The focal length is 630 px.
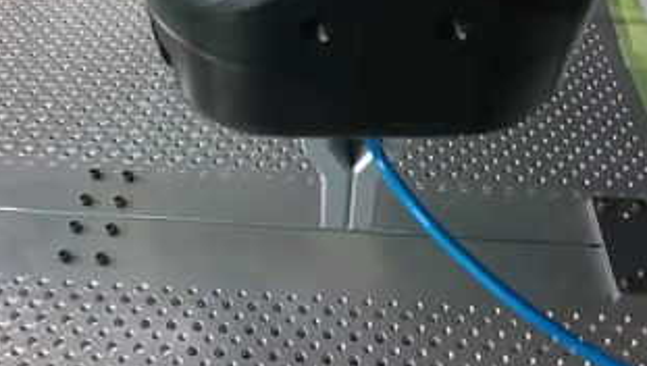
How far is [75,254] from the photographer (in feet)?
1.686

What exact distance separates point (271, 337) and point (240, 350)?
0.082 feet

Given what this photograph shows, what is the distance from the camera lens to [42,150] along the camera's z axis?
58.8 centimetres

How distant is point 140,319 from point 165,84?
273 mm

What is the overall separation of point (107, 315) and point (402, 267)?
0.238m

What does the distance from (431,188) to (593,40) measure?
0.304m

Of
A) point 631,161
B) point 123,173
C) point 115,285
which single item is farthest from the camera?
point 631,161

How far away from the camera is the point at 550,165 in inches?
23.72

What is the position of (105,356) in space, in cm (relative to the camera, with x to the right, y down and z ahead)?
(-16.1, 12.8, 45.8)

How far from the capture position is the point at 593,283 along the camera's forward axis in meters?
0.520

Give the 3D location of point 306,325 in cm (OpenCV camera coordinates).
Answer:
(-1.3, 10.9, 48.3)

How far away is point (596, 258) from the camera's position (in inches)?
21.12

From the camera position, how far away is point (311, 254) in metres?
0.525

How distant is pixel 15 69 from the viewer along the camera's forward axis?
660 mm

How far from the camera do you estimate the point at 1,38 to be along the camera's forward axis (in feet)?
2.273

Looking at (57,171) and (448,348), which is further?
(57,171)

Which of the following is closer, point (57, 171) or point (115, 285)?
point (115, 285)

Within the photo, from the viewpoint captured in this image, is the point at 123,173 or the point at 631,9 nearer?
the point at 123,173

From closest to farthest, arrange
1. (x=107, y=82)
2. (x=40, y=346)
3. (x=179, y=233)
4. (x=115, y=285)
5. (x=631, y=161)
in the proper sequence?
(x=40, y=346) < (x=115, y=285) < (x=179, y=233) < (x=631, y=161) < (x=107, y=82)

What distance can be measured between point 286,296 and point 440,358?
0.413ft

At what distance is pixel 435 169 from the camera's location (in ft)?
1.948

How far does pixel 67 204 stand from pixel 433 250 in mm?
320

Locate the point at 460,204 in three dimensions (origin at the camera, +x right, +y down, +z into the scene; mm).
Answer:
(122, 20, 568)
